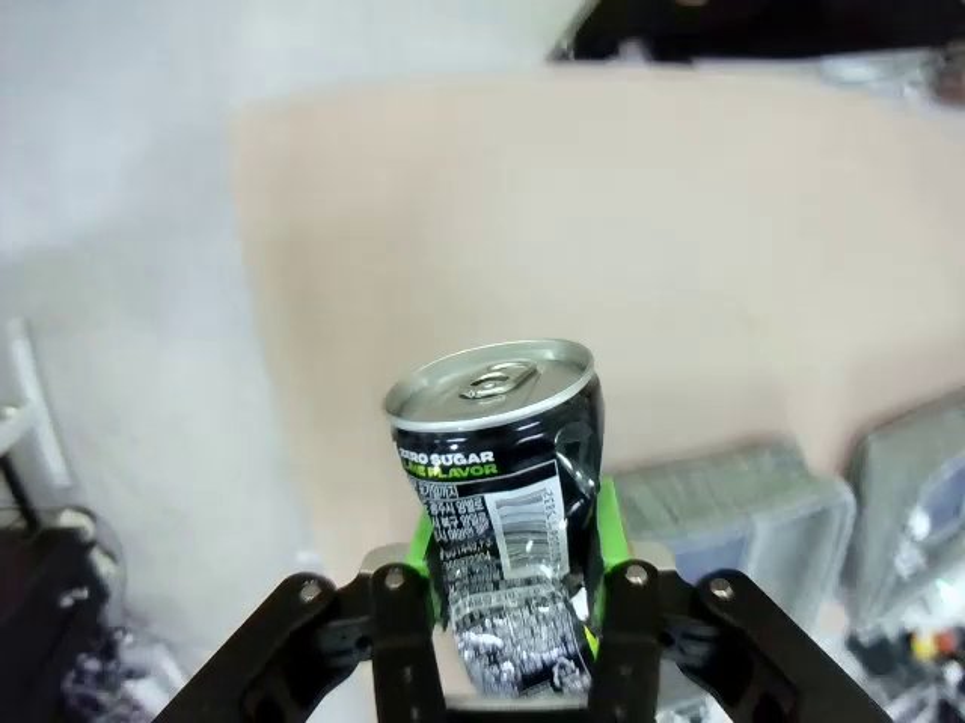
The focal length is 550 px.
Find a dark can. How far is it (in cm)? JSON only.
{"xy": [498, 425], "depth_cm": 11.0}
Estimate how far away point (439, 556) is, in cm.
12.2
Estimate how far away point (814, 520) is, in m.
0.372
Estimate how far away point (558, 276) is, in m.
0.321
